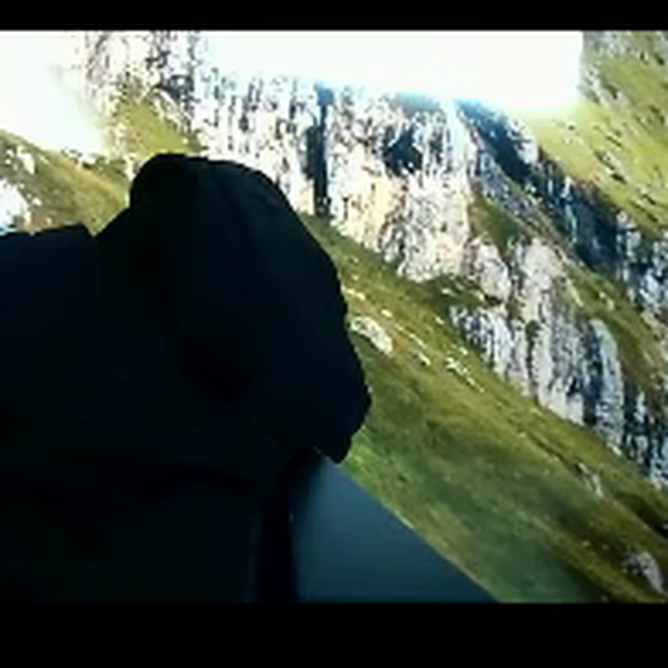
### What's the range from the camera to the spot at (485,526) (centimetres)? No need to be exact. Don't use digits.
forty-four centimetres

### Based on this photo, what's the distance between the spot at (485,526) and the spot at (407,448) (centimetres)? No need to be exact. Don't use digits.
six centimetres

### At what distance from the camera does the spot at (390,434) appear (centimetres)? No need to be exact. Don't use digits.
forty-three centimetres

### What's the length of the vector from the spot at (400,468) to the spot at (427,485) (centimetres)? No need to be exact. Don't use digits.
two centimetres

